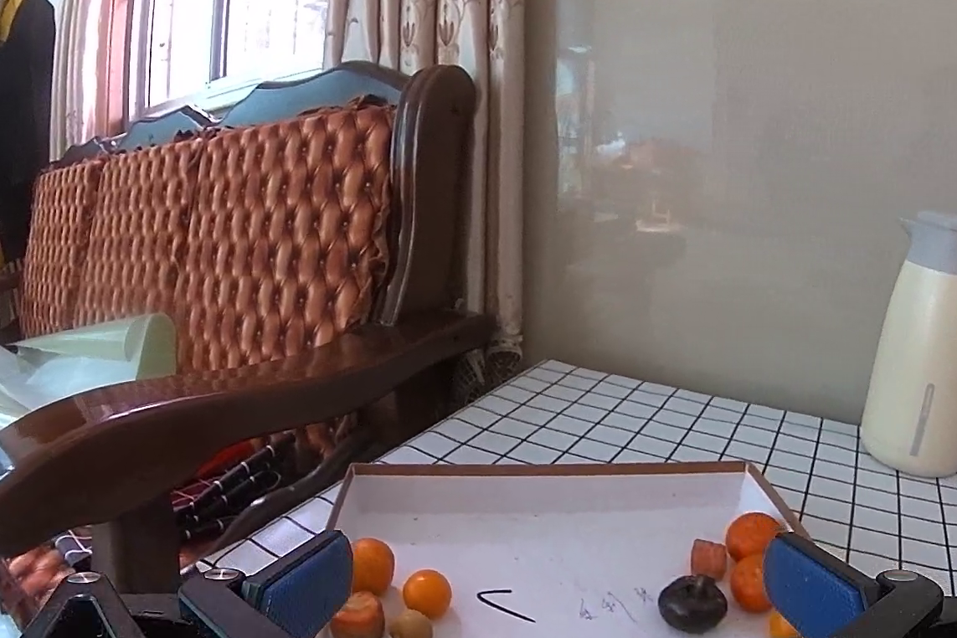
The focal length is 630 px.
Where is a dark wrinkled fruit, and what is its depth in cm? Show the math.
Pixel: (693, 603)
Endpoints: (667, 622), (717, 586)
Apparent span = √((717 − 667)² + (622 − 586)²) = 62 px
Real span ≈ 3.9 cm
Depth = focal length × real span / apparent span = 630 × 3.9 / 62 = 39.6 cm
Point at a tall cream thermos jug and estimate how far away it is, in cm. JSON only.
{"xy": [935, 349], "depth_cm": 53.7}
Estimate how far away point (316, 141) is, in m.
0.768
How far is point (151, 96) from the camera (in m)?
1.474
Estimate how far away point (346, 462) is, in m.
0.723
